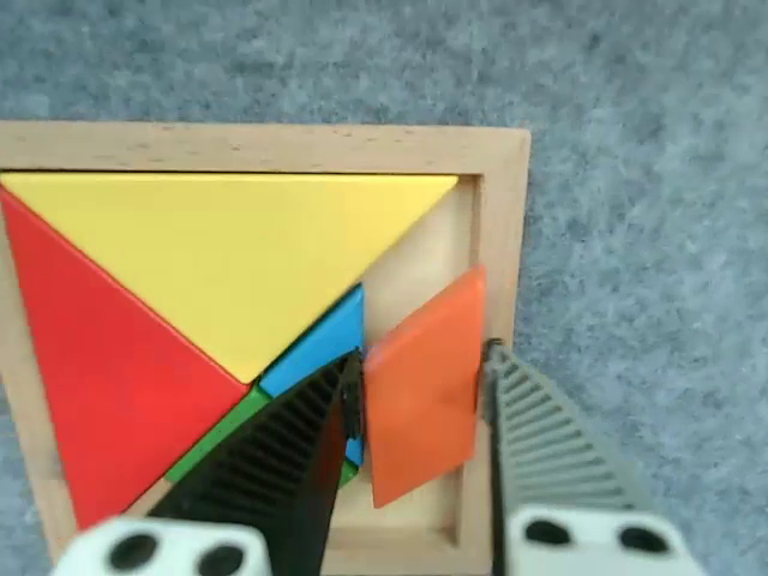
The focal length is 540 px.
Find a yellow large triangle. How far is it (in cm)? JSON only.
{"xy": [238, 257], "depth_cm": 11.8}
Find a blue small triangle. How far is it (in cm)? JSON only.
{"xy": [337, 333], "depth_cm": 12.5}
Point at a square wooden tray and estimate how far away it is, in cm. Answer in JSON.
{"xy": [433, 531], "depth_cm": 15.1}
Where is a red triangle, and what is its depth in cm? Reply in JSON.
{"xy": [132, 390], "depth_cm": 12.8}
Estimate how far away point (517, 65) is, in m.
0.116
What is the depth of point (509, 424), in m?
0.099
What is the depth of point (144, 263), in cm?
11.8
